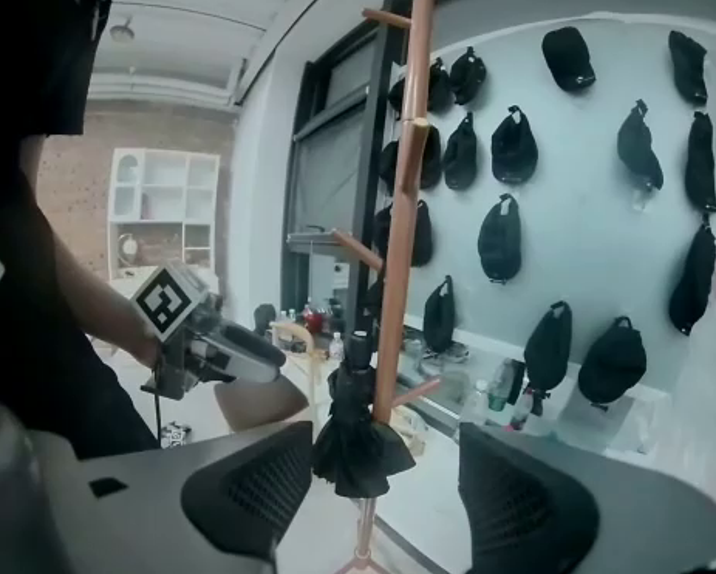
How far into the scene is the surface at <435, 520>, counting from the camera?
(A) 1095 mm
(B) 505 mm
B
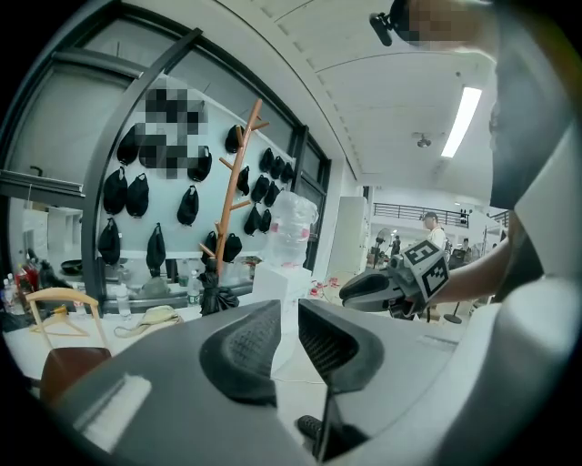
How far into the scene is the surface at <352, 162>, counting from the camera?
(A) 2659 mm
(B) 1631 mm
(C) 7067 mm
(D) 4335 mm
A
